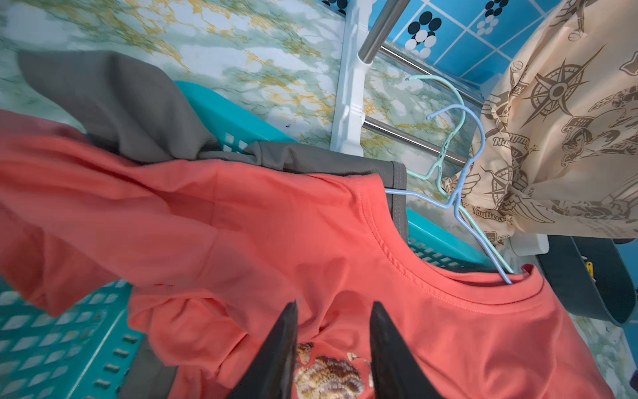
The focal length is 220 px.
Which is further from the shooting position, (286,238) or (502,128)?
(502,128)

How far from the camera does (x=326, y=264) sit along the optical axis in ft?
0.56

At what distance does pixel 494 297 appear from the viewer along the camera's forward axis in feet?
0.63

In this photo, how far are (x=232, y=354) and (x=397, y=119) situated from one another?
38.0cm

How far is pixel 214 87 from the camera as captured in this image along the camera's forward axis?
0.27 m

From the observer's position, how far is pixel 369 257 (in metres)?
0.19

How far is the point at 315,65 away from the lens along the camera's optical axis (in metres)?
0.35

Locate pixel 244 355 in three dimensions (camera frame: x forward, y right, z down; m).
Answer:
(0.169, -0.064, 0.119)

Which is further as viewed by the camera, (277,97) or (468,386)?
(277,97)

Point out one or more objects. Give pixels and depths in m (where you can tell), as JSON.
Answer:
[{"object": "grey garment", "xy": [114, 103], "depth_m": 0.115}, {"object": "blue hanger", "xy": [461, 182]}]

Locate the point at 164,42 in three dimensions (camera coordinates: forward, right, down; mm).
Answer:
(263, -195, -161)

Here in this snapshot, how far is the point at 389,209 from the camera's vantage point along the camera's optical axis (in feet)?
0.62

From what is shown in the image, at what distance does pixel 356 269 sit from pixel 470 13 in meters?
0.53

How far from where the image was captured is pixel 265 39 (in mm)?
327

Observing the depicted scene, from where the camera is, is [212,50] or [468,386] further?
[212,50]

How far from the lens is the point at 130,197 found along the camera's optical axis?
119 mm

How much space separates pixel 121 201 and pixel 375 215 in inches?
6.31

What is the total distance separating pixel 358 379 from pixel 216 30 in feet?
1.31
